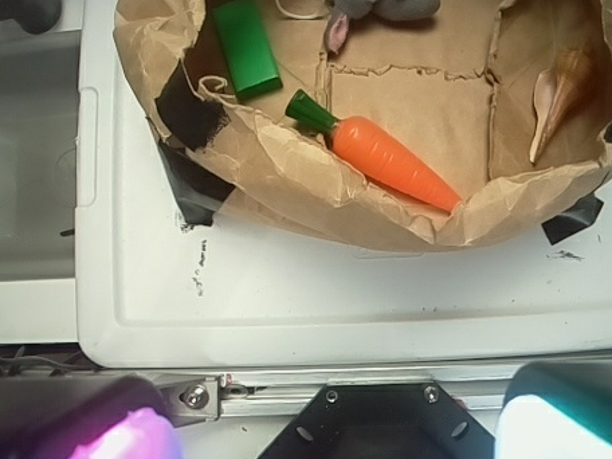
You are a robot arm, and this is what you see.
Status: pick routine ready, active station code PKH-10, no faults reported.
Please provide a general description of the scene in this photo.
An open brown paper bag with a torn, crumpled rim rests on a white plastic surface and is held with black tape. Inside it are an orange toy carrot, a green block, a shell and part of a grey plush item. Metal and black hardware, along with two brightly lit gripper tips, appear along the bottom edge.

What distance is there between the white lid at pixel (384, 295) and the spot at pixel (440, 140)? Tell me briefly.
Somewhere around 106mm.

The white lid at pixel (384, 295) is how far from the camera? Tell me briefly.
I'd say 280mm.

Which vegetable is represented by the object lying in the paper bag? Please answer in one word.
Carrot

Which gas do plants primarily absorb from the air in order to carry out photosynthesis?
Plants primarily absorb carbon dioxide from the air for photosynthesis.

Say the depth of the spot at pixel (50, 369). Tell me briefly.
Its depth is about 314mm.

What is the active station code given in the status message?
The active station code is PKH-10.

